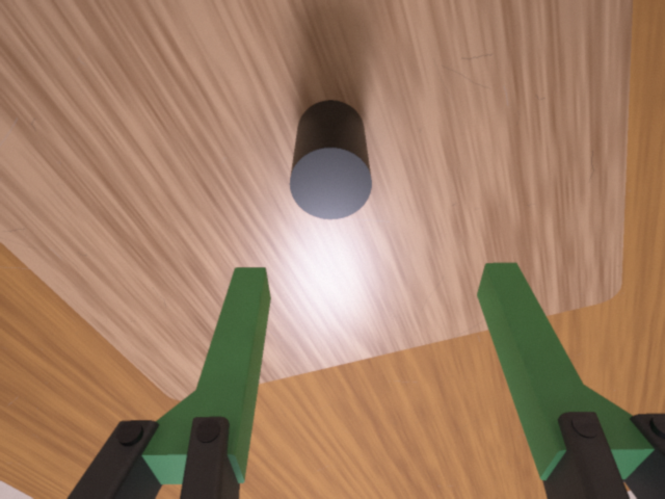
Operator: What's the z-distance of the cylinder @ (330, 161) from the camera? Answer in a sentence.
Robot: I'd estimate 16.8 cm.
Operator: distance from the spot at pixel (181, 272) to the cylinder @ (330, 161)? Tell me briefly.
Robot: Best guess: 14.5 cm.
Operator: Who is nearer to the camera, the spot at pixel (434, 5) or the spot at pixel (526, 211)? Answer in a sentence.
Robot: The spot at pixel (434, 5) is closer to the camera.
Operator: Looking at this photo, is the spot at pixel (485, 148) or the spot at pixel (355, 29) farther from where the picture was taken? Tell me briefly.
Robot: The spot at pixel (485, 148), I'd say.
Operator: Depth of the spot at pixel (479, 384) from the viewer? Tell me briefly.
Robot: 34.5 cm or so.
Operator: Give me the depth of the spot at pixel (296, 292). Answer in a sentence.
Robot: The depth is 28.1 cm.
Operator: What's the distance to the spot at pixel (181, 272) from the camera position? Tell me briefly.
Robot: 27.0 cm or so.
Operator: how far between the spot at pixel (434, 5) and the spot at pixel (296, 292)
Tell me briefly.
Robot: Around 17.5 cm, point to point.
